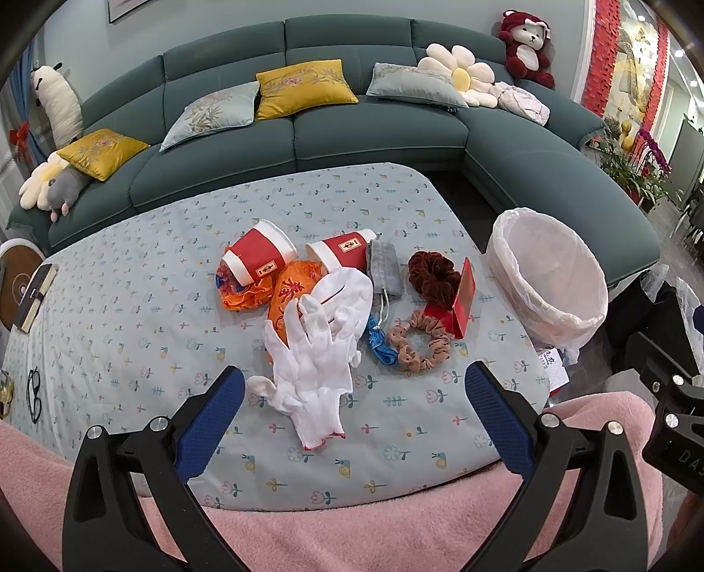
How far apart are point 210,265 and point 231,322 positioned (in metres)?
0.124

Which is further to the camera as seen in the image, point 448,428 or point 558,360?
point 558,360

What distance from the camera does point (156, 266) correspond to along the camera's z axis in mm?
392

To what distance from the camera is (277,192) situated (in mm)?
507

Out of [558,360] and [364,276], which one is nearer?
[364,276]

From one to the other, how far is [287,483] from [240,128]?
43.51 inches

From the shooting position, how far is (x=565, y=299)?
0.436 metres

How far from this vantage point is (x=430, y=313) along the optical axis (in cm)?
33.3

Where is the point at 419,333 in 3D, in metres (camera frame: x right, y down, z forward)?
(0.080, 0.056, 0.317)

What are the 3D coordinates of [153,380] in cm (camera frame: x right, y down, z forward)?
(-26.1, 12.4, 27.0)

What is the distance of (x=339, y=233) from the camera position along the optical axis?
1.388 ft

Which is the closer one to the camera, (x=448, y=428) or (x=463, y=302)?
(x=448, y=428)

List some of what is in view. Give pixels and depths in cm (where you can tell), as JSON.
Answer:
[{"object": "teal sofa", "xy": [352, 132], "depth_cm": 86.0}, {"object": "tan scrunchie", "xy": [423, 343], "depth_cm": 30.8}, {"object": "notebook", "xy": [35, 295]}, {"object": "flowered tablecloth", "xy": [145, 282], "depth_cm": 37.1}, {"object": "grey pouch", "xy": [385, 269], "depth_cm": 34.3}, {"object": "pink blanket", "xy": [352, 541]}]

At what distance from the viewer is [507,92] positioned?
1072 millimetres

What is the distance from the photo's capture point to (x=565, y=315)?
0.283m

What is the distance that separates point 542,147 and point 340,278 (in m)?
1.045

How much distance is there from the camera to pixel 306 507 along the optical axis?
19.8cm

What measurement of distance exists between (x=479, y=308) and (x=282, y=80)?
1.212 meters
